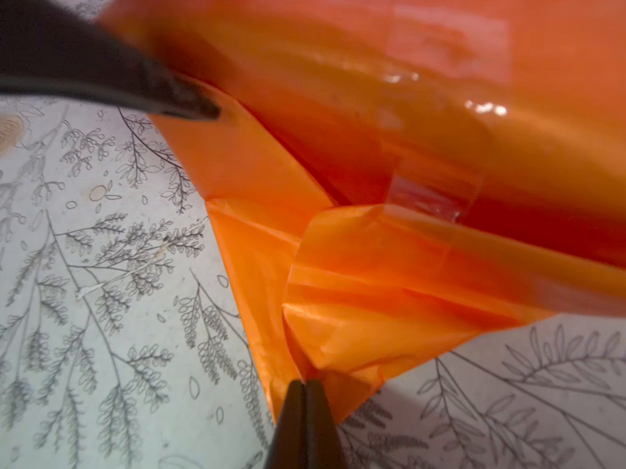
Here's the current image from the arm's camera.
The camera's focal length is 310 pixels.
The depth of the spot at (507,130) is 5 cm.
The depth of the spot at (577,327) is 11 cm.
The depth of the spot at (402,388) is 10 cm.
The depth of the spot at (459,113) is 5 cm.
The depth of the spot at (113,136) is 17 cm.
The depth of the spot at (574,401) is 10 cm.
